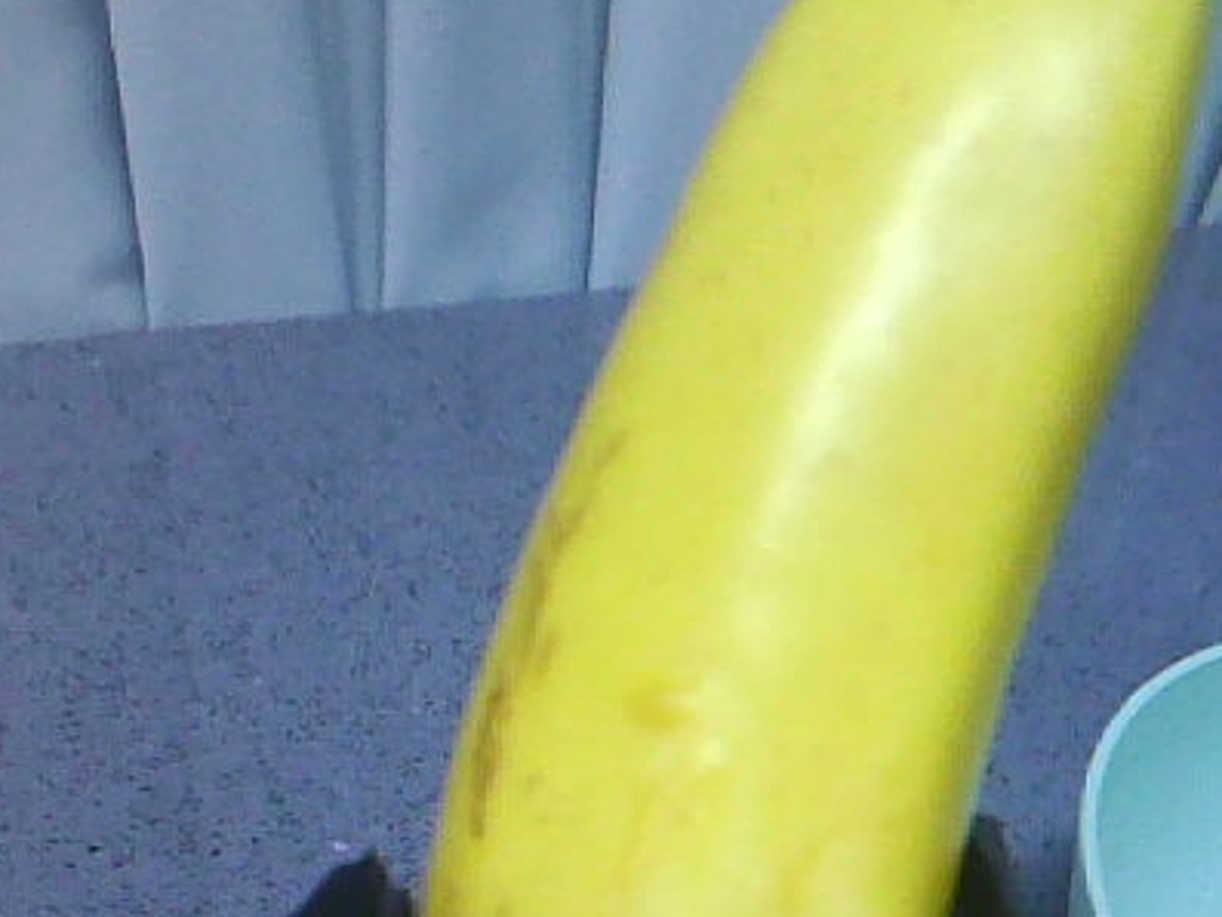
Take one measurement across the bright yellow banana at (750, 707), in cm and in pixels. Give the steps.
True span ≈ 3.5 cm
Endpoints: (488, 653), (982, 756)
Span in the image = √((982 - 488)² + (756 - 653)²) = 505 px
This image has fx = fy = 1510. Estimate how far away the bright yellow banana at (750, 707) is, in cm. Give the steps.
Distance from the camera = focal length · true span / span in the image = 1510 · 3.5 / 505 = 10.5 cm
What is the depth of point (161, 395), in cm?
57.6
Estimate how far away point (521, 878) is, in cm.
9.6
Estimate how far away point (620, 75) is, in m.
0.630
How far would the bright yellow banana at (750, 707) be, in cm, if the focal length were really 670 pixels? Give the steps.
Distance from the camera = focal length · true span / span in the image = 670 · 3.5 / 505 = 4.6 cm
